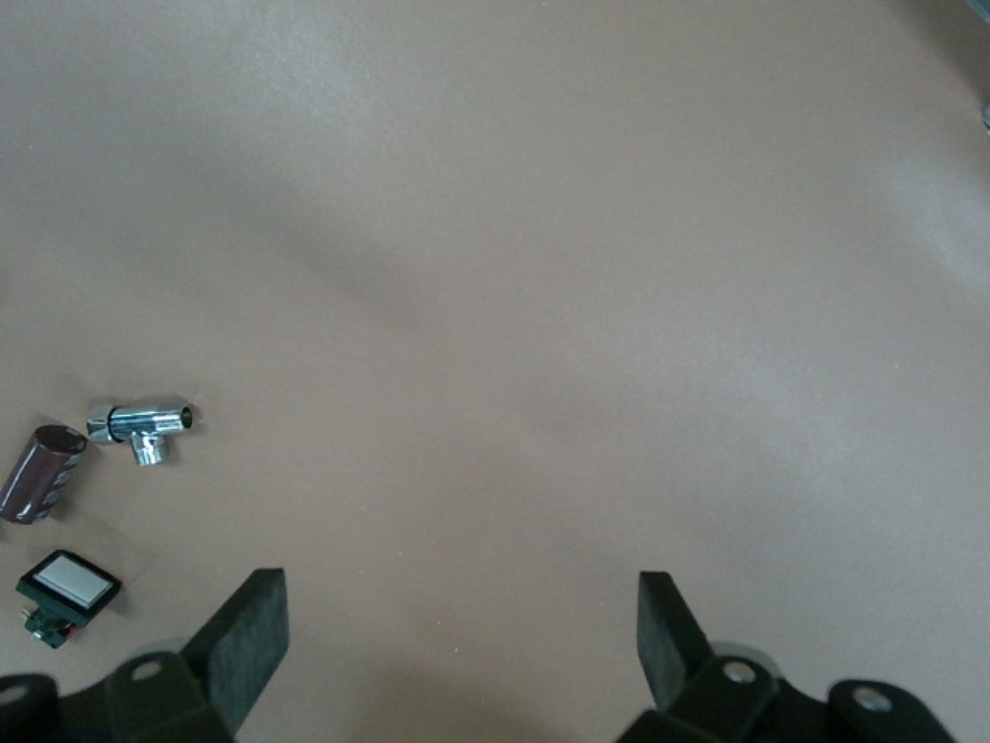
Q: In this camera frame, is the chrome fitting at x=141, y=426 above or below where the gripper is pointing, i.e. should it move up or down?
A: up
Q: How far forward, along the gripper's axis, is the dark brown cylinder at x=40, y=475 from the tips of the jaws? Give it in centimeters.
A: 21.4 cm
Q: Must the end effector translate rightward to align with the dark brown cylinder at x=40, y=475?
A: no
Q: Please say if the chrome fitting at x=141, y=426 is on the left or right of the tool.
A: left
Q: For this image, determine the depth of the chrome fitting at x=141, y=426. Give it in centimeters.
A: 37.7 cm
